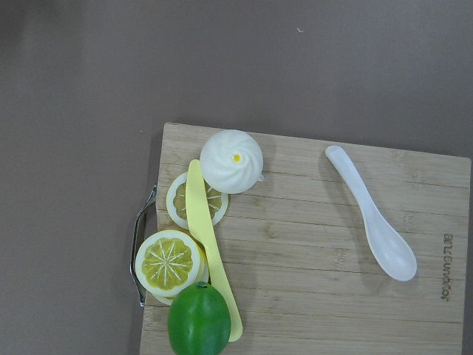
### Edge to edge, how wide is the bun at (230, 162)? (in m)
0.058 m

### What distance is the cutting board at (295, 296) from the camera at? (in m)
0.342 m

